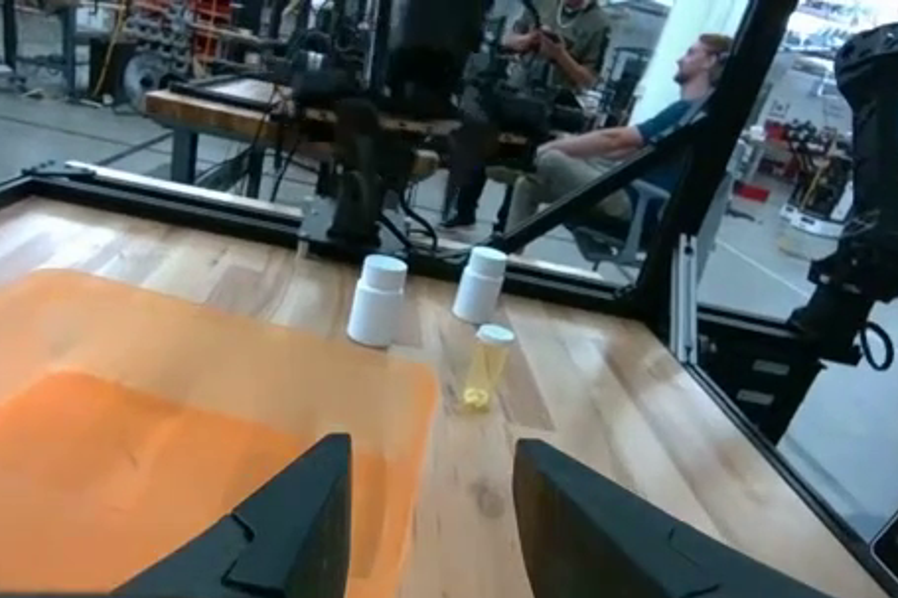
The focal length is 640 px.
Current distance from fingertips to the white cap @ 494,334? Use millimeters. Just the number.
387
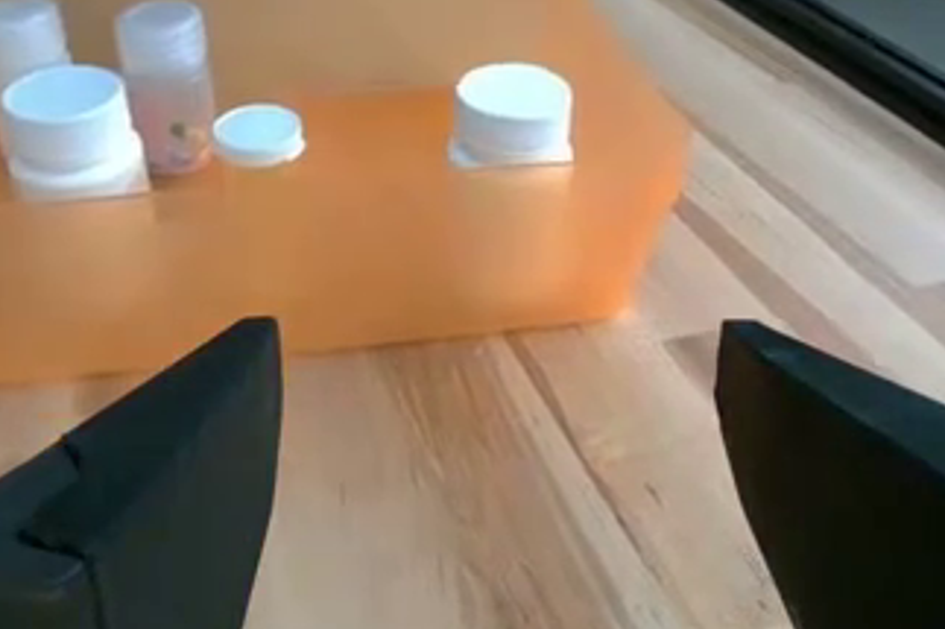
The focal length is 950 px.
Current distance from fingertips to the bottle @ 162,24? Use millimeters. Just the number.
264
